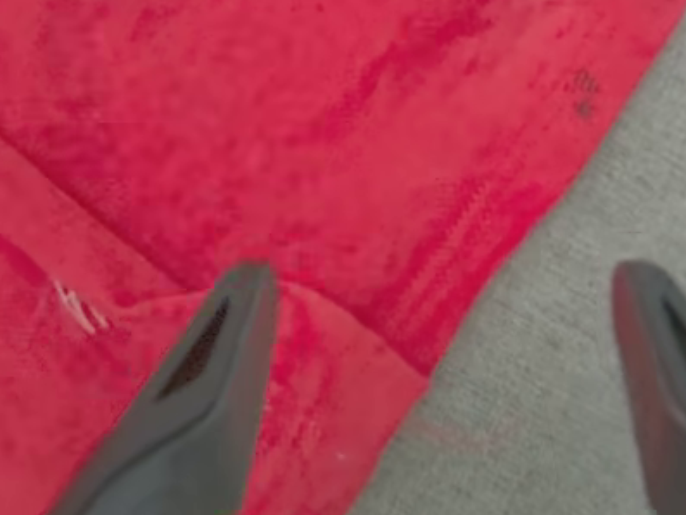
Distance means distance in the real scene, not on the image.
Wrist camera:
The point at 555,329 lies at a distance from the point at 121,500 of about 6 in.
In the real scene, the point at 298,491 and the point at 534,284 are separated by 3 in, point to point.
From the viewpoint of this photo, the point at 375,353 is 8 in away.
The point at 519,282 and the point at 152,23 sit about 4 in from each other.
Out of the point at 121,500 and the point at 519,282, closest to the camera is the point at 121,500.
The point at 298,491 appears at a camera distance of 7 in.
